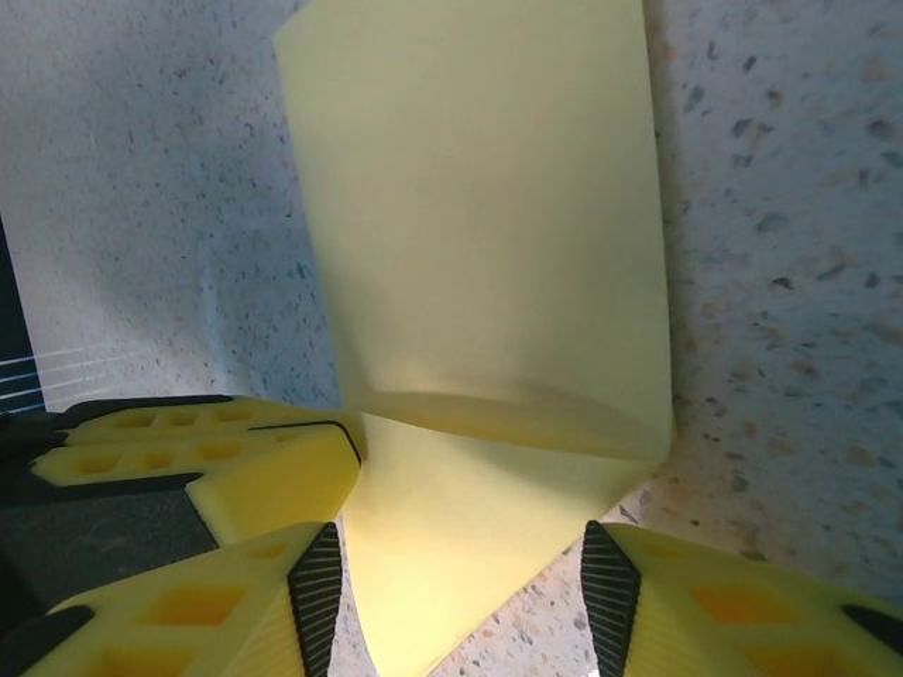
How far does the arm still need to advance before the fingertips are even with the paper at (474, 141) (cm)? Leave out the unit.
4.3
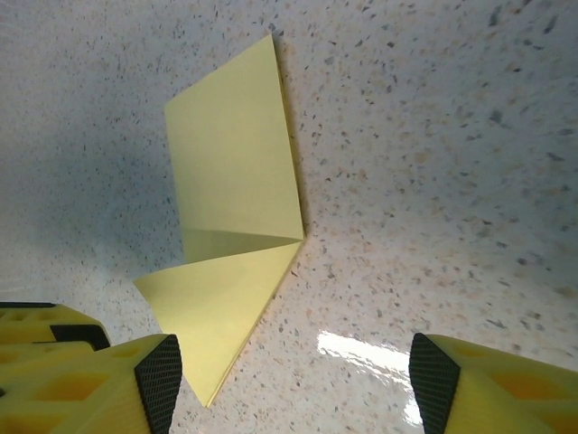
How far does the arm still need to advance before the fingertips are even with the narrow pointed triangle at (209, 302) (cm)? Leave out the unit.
7.9
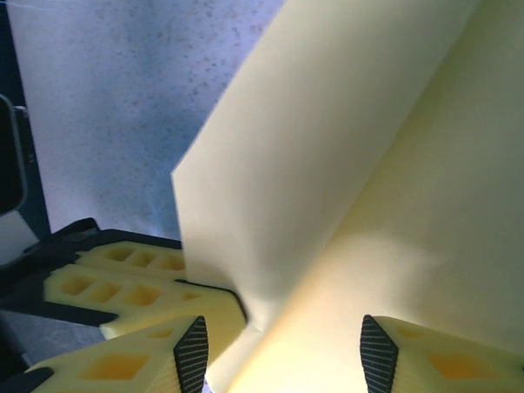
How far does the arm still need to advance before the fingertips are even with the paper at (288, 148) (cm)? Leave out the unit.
2.0
